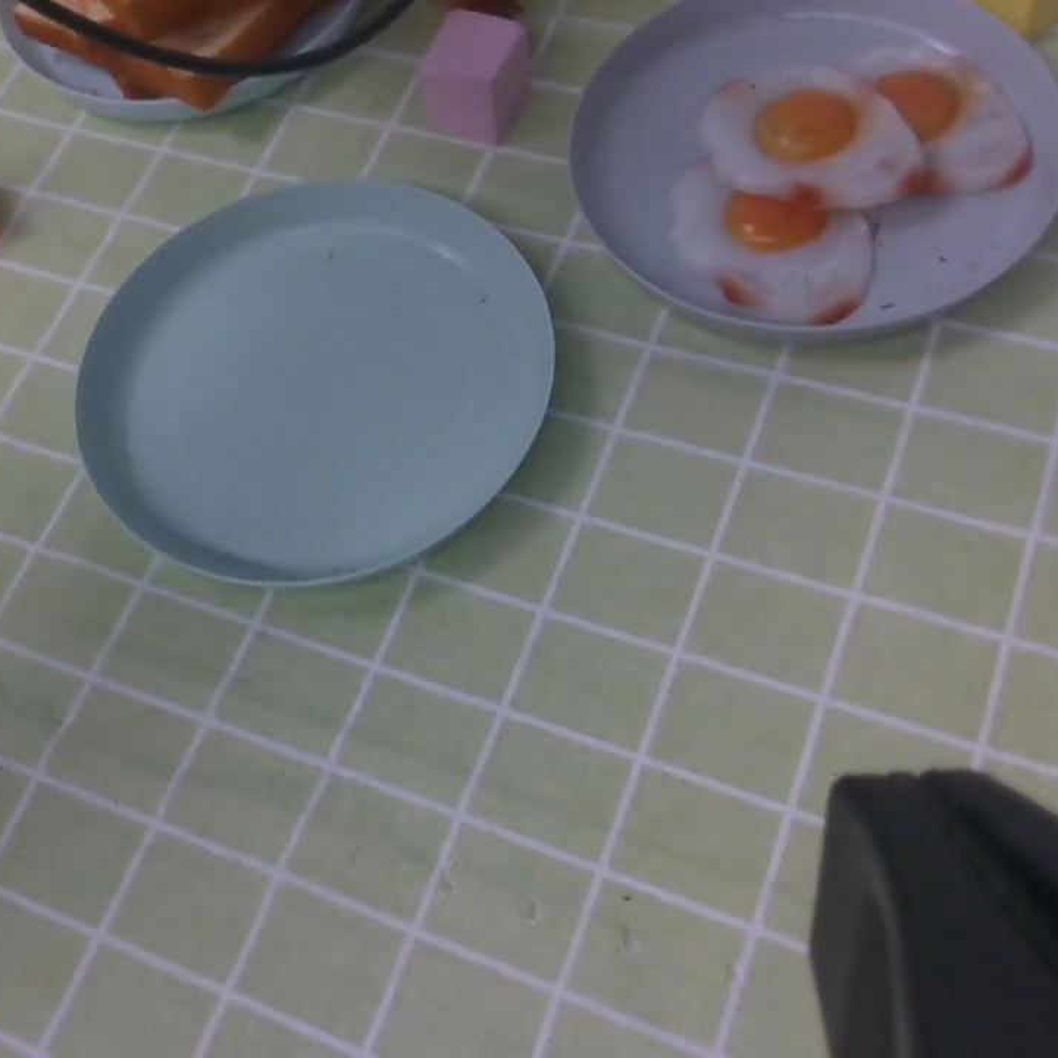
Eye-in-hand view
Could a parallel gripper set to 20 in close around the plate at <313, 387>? Yep.
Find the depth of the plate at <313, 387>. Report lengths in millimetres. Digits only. 526
